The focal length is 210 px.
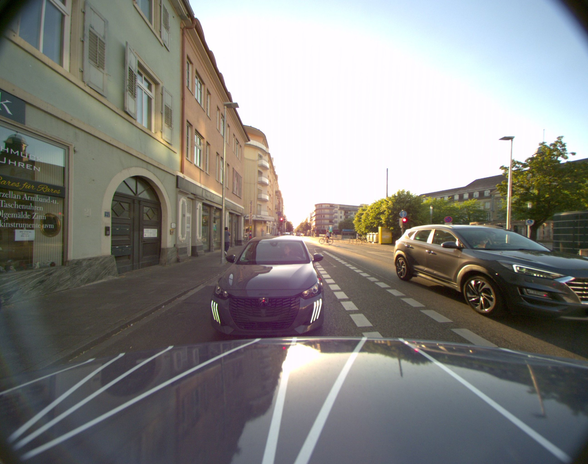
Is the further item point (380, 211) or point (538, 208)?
point (380, 211)

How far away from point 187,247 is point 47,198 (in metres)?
6.34

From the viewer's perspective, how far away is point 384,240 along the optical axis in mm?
28538

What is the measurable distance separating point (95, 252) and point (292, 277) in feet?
18.4

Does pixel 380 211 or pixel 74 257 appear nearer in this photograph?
pixel 74 257

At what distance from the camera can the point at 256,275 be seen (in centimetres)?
353

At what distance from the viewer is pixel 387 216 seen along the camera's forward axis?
27.4m

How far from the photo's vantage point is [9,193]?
374cm

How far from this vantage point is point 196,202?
35.5ft

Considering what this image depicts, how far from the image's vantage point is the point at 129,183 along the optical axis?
684 cm

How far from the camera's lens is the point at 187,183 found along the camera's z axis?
989 cm

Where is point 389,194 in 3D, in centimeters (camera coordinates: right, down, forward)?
(1440, -604, 3164)

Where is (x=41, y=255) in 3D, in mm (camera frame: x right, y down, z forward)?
(-5713, 486, 4653)

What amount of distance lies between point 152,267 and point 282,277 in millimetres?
7106

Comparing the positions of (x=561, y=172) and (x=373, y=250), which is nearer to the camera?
(x=561, y=172)

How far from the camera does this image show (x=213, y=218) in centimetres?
1366

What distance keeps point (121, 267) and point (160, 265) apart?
168 centimetres

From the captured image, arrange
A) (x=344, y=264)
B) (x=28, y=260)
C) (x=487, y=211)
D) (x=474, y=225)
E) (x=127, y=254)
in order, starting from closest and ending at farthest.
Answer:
(x=28, y=260)
(x=127, y=254)
(x=344, y=264)
(x=474, y=225)
(x=487, y=211)

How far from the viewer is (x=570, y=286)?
2.73 m

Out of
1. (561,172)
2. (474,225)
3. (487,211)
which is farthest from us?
(487,211)

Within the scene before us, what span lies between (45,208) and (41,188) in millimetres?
613

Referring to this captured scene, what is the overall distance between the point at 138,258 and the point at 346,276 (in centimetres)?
743

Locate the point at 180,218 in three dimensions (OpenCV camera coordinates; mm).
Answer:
(-5112, -713, 9217)
